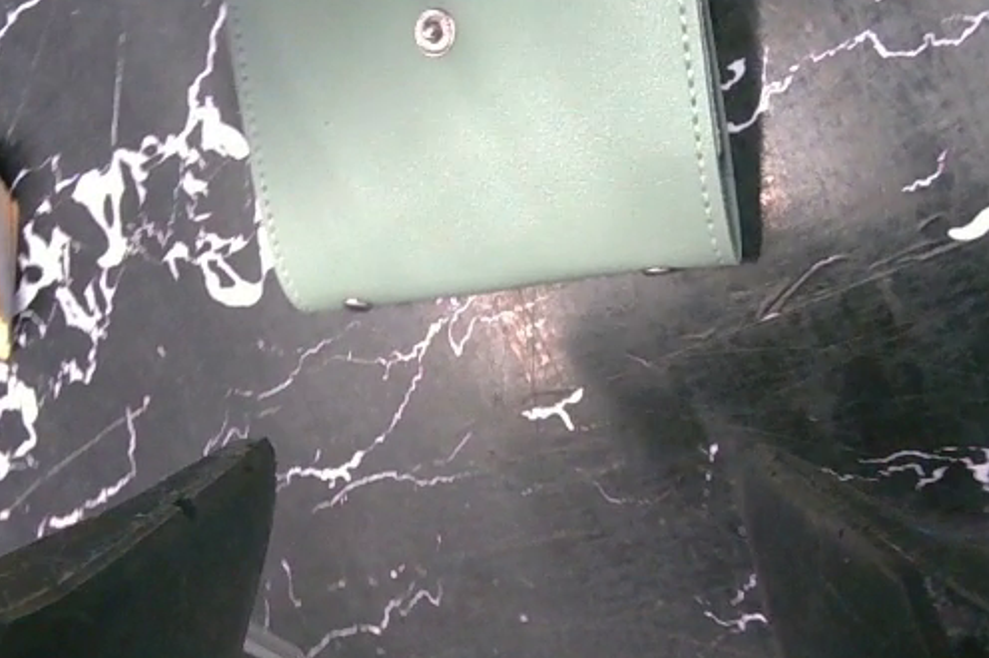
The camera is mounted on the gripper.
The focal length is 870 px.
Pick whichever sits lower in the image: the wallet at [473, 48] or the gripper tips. The gripper tips are lower in the image.
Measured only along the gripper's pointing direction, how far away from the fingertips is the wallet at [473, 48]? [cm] It's 6.9 cm.
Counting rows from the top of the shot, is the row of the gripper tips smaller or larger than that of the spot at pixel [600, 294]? The row number is larger for the gripper tips.
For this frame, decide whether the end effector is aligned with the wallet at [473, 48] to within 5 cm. yes
